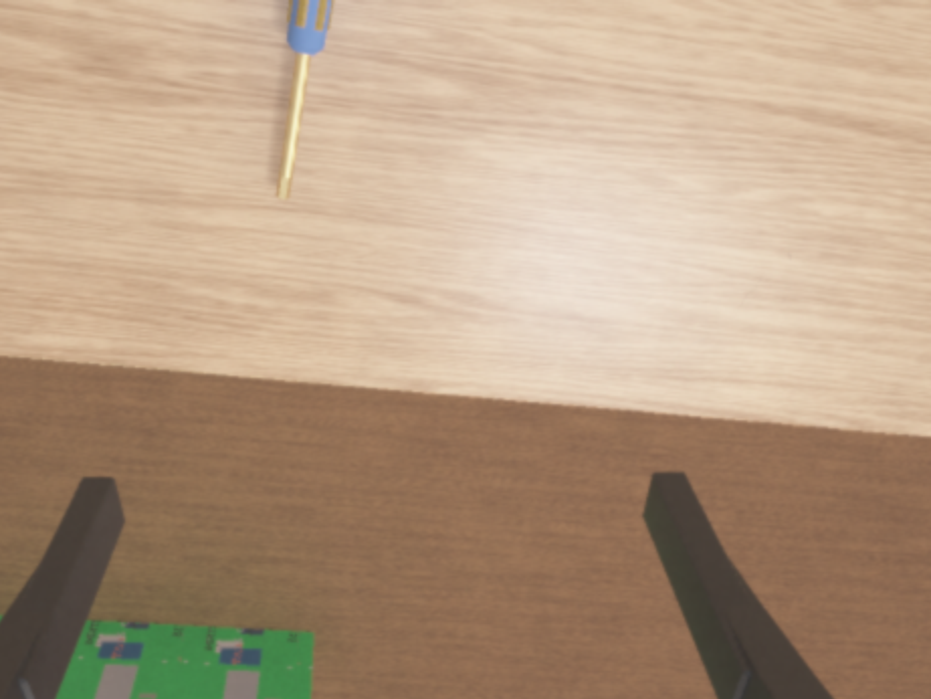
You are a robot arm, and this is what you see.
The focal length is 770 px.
Determine the axial distance between the fingertips and the screwdriver at pixel (x=303, y=43). (in centimetres) Number only.
23.5
Determine the axial distance between the fingertips and point (x=643, y=267). (in centimetres) Number only.
25.3
Determine the axial distance between the fingertips and point (x=283, y=217). (in centimetres) Number only.
24.8
Determine the axial distance between the fingertips and point (x=861, y=384). (in centimetres) Number only.
25.6
Is the screwdriver at pixel (x=303, y=43) sitting left or right of the fingertips?
left
What's the sideways correction so the jaws line up with point (x=861, y=384) in centimetres?
26.0 right
